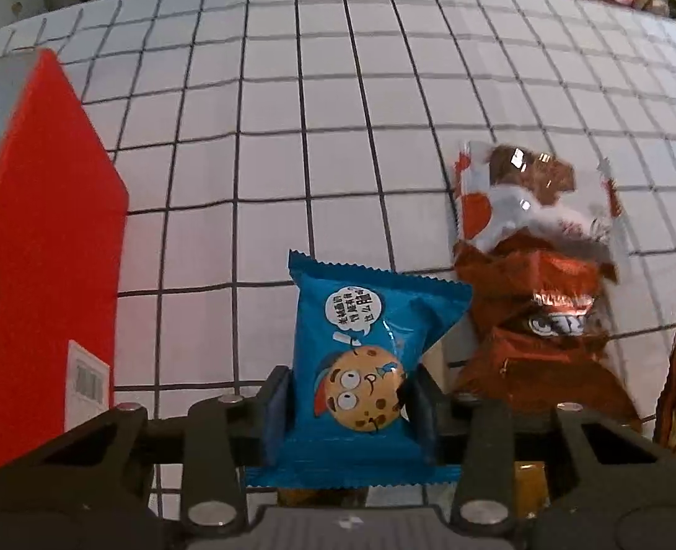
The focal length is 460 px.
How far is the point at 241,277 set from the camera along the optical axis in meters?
0.22

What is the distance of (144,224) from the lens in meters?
0.23

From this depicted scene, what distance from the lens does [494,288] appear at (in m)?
0.18

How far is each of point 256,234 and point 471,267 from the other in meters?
0.10

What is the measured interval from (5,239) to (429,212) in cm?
19.2

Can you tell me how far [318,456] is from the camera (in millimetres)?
121

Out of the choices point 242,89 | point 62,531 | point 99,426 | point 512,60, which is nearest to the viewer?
point 62,531

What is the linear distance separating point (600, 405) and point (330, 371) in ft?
0.36

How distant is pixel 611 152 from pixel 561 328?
17.8 cm

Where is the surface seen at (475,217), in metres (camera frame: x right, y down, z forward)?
(0.067, -0.028, 0.217)

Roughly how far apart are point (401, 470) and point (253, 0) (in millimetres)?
337

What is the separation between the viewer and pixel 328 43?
28.9cm

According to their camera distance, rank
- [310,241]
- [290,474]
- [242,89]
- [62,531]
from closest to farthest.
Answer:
[62,531] < [290,474] < [310,241] < [242,89]

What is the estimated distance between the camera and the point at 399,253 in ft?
0.73

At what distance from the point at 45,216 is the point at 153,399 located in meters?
0.09

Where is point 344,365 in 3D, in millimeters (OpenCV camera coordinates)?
(2, 26, 130)

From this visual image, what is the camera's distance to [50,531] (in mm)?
50

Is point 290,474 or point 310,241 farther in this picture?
point 310,241

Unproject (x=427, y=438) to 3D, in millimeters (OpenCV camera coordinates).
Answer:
(21, 38, 101)

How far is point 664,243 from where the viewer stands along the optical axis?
0.768ft

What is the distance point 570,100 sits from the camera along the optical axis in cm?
28.1

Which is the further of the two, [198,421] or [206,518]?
[198,421]

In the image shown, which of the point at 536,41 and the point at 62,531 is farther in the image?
the point at 536,41
